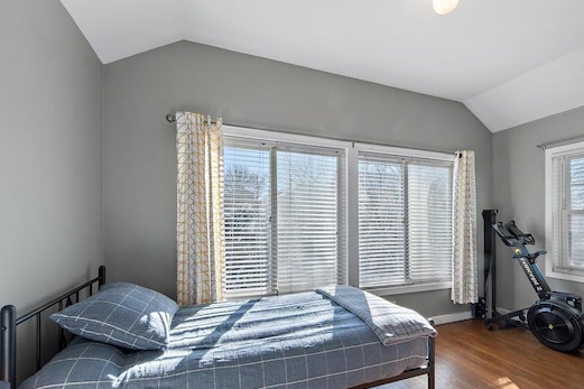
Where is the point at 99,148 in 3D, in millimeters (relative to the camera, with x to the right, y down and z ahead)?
(-1535, -365, 2477)

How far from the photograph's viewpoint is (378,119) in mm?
3452

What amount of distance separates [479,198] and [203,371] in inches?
157

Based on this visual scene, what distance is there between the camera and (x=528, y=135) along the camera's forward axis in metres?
3.62

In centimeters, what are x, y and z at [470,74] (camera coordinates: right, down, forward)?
(196, -131, 320)

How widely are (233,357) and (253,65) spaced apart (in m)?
2.57

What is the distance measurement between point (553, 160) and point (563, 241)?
3.08 ft

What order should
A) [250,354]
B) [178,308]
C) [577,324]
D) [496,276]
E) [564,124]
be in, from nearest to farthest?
[250,354] → [178,308] → [577,324] → [564,124] → [496,276]

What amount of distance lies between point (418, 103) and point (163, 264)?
3.36m

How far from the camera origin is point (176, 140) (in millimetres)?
2654

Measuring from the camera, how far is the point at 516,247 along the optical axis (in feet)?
10.9

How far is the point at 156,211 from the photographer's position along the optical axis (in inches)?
103

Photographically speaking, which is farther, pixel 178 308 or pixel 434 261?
pixel 434 261

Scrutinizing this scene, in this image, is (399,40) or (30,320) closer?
(30,320)

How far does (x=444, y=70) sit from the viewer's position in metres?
3.12

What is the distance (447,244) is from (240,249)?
2.67 m

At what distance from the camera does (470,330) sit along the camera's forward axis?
343 centimetres

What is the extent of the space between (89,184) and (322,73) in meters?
2.40

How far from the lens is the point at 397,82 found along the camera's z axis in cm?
343

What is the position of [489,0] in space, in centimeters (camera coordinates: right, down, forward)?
(148, -145, 220)

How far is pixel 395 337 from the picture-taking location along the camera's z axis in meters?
1.71

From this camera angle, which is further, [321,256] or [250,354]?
[321,256]

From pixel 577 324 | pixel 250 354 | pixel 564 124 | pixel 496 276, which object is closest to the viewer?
pixel 250 354
